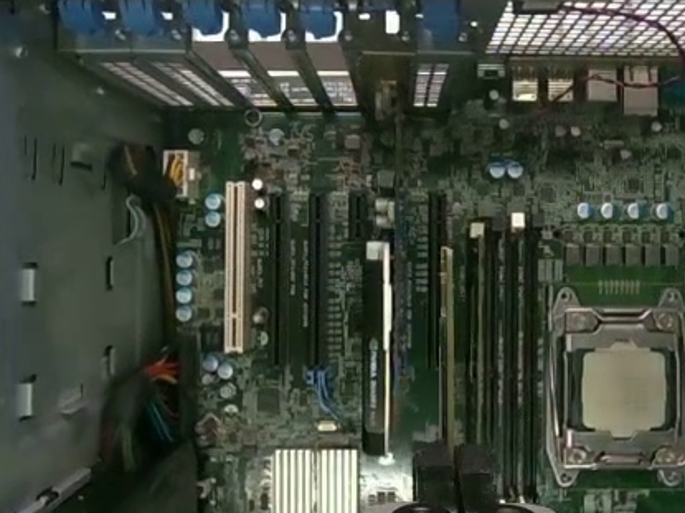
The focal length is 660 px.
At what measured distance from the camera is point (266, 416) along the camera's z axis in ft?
1.141

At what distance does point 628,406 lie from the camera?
1.063 feet

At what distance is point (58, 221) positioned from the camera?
250 millimetres

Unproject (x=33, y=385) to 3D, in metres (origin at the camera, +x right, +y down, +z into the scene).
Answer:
(-0.105, 0.044, 0.236)

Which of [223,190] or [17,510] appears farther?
[223,190]

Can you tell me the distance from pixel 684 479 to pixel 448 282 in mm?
161

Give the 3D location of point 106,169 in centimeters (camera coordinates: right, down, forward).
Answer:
(-9.9, -3.7, 28.5)

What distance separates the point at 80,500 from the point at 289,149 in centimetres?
18.4

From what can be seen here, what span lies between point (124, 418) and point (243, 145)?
0.144 metres

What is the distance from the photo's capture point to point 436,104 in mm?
318

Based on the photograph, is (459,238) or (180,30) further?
(459,238)

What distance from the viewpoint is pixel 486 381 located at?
1.100ft

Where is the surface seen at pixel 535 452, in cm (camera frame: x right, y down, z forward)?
(10.0, 10.2, 33.5)

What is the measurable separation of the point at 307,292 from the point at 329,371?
0.042 meters

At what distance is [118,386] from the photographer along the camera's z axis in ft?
0.973

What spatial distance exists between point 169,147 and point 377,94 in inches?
4.78

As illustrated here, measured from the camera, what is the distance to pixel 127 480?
27.0cm

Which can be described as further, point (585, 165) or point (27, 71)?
point (585, 165)

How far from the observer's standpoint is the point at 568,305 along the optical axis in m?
0.331

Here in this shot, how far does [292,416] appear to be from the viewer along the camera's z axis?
0.347m

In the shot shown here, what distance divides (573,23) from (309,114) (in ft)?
0.474
